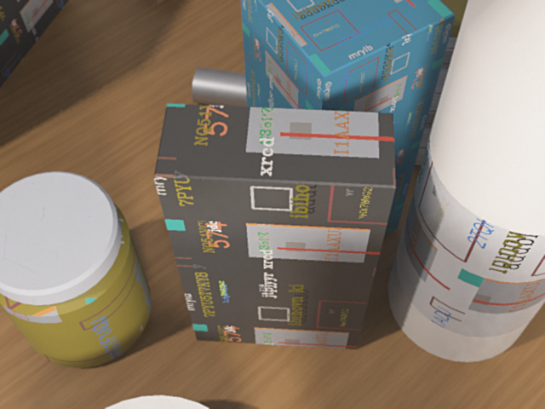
**What is the distance between the camera and the spot at (273, 35)?**
Its depth is about 0.337 meters.

**farther from camera: the spot at (479, 375) than the box at (276, 219)?**
yes

**Can you tell me whether the jar at (70, 270) or the spot at (42, 20) is closer to the camera?**
The jar at (70, 270) is closest.

**Compute the norm of the vector from the jar at (70, 270) to the spot at (42, 20).**
About 0.297 meters.

